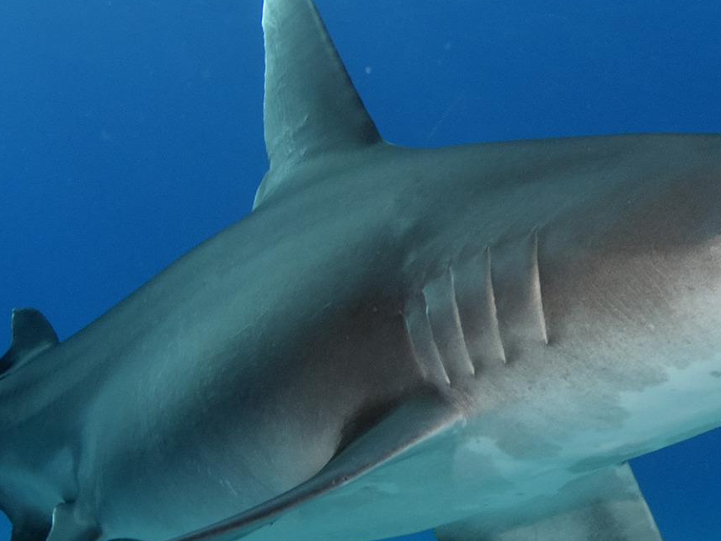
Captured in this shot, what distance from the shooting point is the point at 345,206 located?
3108 millimetres

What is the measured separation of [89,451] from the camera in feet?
12.0

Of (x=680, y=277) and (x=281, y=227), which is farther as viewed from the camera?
(x=281, y=227)

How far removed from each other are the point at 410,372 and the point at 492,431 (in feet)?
0.82

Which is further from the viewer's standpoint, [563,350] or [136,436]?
[136,436]

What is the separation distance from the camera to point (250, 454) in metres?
2.93

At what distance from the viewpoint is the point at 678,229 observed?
1.96 meters

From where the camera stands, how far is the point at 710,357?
2023 mm

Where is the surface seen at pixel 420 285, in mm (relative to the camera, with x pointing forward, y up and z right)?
(2515, -37, 154)

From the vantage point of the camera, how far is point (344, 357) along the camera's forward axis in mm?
2628

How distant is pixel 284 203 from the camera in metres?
3.49

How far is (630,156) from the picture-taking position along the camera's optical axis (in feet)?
7.70

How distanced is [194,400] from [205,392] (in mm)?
68

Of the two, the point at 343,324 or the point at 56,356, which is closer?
the point at 343,324

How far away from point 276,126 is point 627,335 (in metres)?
2.13

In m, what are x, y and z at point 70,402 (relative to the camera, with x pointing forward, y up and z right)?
(3.80, -0.48, -1.05)

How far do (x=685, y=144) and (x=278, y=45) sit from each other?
1999 mm

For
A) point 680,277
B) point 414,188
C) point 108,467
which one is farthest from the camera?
point 108,467

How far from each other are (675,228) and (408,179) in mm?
1143

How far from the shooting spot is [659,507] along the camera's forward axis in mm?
41985

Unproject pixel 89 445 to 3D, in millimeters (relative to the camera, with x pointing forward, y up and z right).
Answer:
(3652, -613, -946)

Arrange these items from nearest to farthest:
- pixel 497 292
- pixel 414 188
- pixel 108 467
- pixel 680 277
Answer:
pixel 680 277
pixel 497 292
pixel 414 188
pixel 108 467

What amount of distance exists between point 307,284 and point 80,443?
132cm
